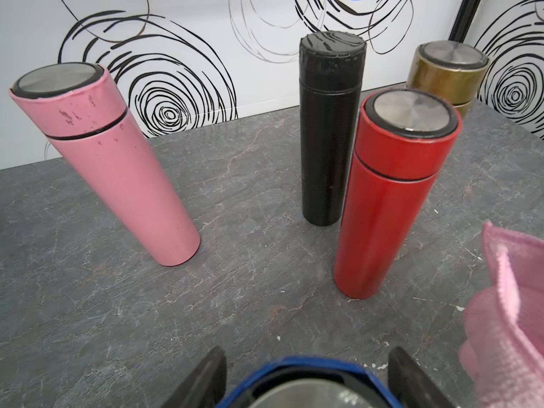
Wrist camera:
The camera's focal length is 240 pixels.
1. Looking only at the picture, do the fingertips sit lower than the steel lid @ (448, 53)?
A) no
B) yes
B) yes
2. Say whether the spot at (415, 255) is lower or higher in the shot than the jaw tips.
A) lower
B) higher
B) higher
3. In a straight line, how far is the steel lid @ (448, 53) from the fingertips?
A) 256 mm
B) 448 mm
A) 256 mm
